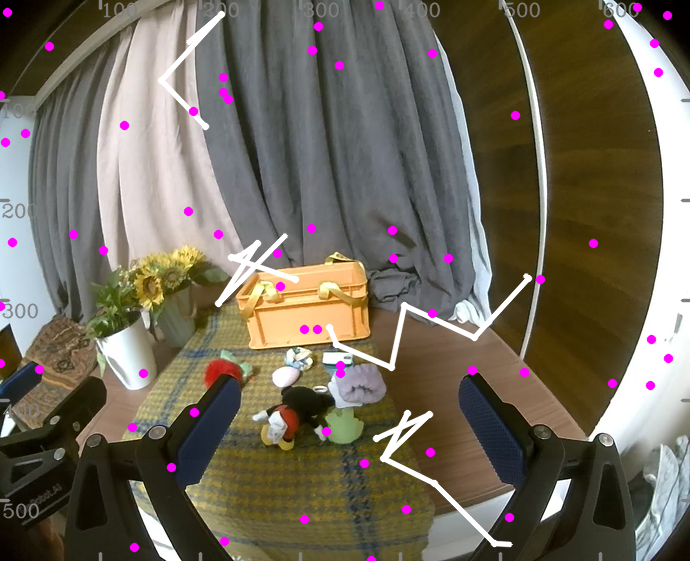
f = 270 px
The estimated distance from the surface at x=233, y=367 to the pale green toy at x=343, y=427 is 0.246 m.
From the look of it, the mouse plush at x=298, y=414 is 0.341 m from the camera.
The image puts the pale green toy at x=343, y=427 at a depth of 0.343 m.
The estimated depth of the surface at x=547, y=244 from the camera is 0.367 m.
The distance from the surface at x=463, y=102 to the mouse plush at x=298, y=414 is 0.776 m.
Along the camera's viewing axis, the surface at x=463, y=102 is 0.500 m out.
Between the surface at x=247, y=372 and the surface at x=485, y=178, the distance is 0.678 m.
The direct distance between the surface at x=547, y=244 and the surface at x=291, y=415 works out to 0.498 m.
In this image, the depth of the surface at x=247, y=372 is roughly 0.486 m.
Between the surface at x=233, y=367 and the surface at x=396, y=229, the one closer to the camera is the surface at x=233, y=367.
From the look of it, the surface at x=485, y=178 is 0.524 m from the camera.
